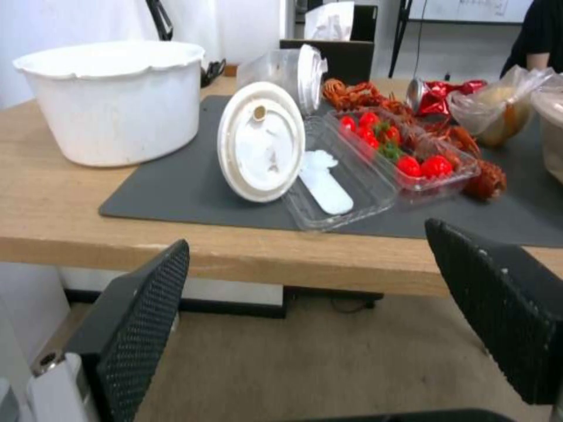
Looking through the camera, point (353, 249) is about 25.1 centimetres away.
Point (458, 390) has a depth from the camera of 96.1 centimetres.
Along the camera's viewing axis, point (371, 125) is 40.0 centimetres out.
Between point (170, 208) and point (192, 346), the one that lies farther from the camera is point (192, 346).
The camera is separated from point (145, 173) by 35.1 centimetres.
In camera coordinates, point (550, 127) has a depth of 34.0 centimetres.
